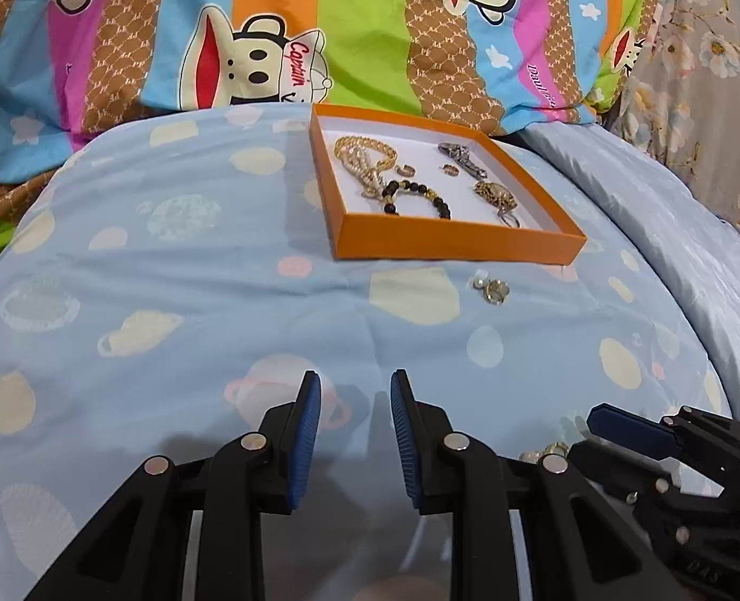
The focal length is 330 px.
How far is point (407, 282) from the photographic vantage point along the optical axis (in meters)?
0.183

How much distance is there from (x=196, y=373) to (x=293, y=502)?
86 millimetres

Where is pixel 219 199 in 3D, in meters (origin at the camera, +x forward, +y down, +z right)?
(0.204, -0.070, -0.103)

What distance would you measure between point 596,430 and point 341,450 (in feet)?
0.437

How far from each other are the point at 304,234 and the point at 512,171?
24.1 centimetres

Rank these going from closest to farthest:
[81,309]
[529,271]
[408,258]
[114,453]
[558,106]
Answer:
[114,453]
[81,309]
[408,258]
[529,271]
[558,106]

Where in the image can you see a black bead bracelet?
(411,196)

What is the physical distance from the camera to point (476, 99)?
43.3 cm

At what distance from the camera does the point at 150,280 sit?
150 mm

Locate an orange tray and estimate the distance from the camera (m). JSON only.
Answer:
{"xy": [457, 247], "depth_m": 0.202}

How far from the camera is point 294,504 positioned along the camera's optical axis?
66 millimetres

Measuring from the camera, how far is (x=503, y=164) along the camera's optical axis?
31.9 cm

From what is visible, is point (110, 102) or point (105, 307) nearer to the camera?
point (105, 307)

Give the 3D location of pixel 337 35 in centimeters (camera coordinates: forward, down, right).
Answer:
(35.9, -38.1, -4.1)

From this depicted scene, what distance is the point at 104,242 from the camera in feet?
0.513

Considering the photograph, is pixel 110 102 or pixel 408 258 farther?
pixel 110 102

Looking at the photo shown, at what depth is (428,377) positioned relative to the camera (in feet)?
0.503

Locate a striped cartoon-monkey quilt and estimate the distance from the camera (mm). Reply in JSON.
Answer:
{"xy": [355, 27], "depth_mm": 360}

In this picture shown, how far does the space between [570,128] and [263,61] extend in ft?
1.920

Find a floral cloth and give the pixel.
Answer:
(719,53)

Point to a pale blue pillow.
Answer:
[676,225]

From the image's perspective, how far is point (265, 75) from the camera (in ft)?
1.109
